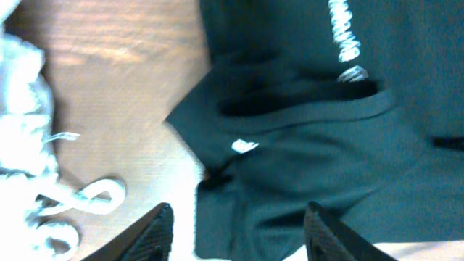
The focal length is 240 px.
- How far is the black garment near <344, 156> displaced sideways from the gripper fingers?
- 3.8 in to the right
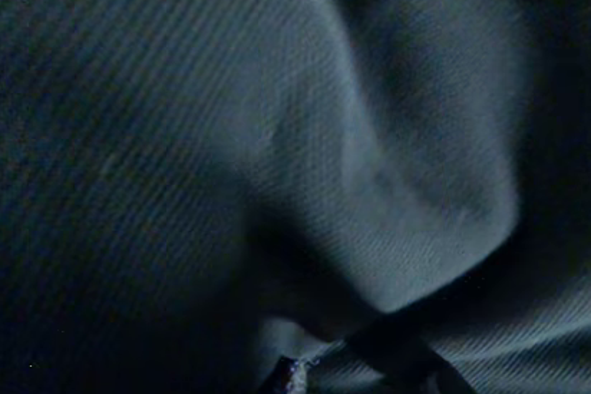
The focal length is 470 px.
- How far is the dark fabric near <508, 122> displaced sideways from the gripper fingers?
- 1.3 in to the right
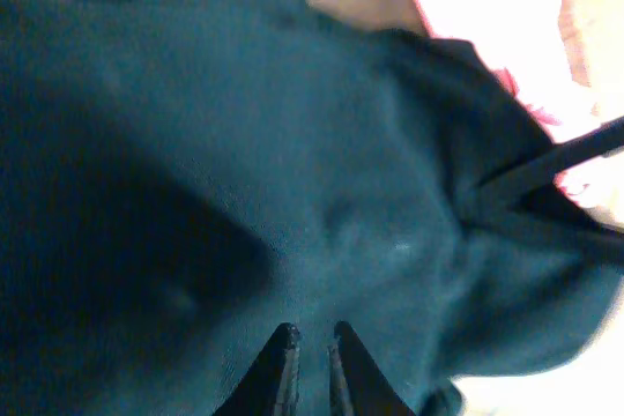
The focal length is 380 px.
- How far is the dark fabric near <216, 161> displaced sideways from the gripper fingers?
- 1.6 in to the left
